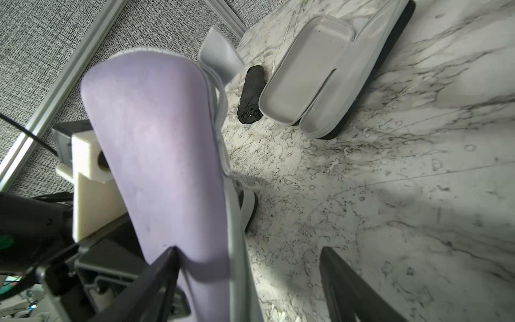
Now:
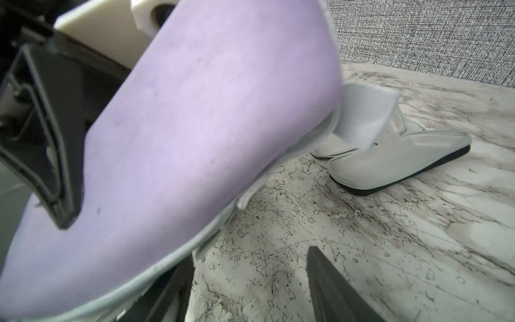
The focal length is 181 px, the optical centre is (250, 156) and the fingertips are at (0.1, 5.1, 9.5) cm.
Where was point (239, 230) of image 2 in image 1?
[263, 237]
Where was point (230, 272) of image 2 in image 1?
[271, 277]
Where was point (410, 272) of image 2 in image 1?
[415, 175]
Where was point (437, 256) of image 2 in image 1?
[436, 139]
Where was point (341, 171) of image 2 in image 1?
[317, 122]
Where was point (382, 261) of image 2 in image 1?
[385, 182]
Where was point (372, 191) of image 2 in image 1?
[347, 119]
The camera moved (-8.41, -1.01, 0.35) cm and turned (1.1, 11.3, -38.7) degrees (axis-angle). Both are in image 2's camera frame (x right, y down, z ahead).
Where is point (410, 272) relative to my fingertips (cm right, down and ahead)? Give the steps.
Same point in image 1: (415, 175)
Lens distortion: small
Without the rotation = (415, 175) rotated by (-1.1, -11.3, 38.7) degrees = (321, 252)
Shift in x = 321 - 410 = -89 px
Pixels from centre = 321 - 250 = 71 px
Depth = (focal length · move right - pixels from centre · move ahead) / shift = (181 · (-8.41) - 71 · 0.35) / (-89) = (-1522.21 - 24.85) / (-89) = -1547.06 / (-89) = 17.4 cm
Right of the camera ≈ 15.4 cm
Down from the camera ≈ 10.6 cm
From the fingertips = (right, down, depth) - fingertips = (15.4, 10.6, 17.4) - (0.1, 5.1, 9.5) = (15.3, 5.5, 7.9) cm
Would closing now pinch that exact spot? no
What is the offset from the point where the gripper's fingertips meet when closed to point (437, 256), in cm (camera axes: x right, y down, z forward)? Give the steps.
Same point in image 1: (436, 139)
Lens distortion: small
Without the rotation = (436, 139) rotated by (-1.1, -11.3, 38.7) degrees = (351, 237)
Shift in x = 351 - 437 = -86 px
Pixels from centre = 351 - 250 = 101 px
Depth = (focal length · move right - pixels from centre · move ahead) / shift = (181 · (-8.41) - 101 · 0.35) / (-86) = (-1522.21 - 35.35) / (-86) = -1557.56 / (-86) = 18.1 cm
Right of the camera ≈ 18.8 cm
Down from the camera ≈ 9.4 cm
From the fingertips = (right, down, depth) - fingertips = (18.8, 9.4, 18.1) - (0.1, 5.1, 9.5) = (18.7, 4.3, 8.6) cm
Would closing now pinch that exact spot? no
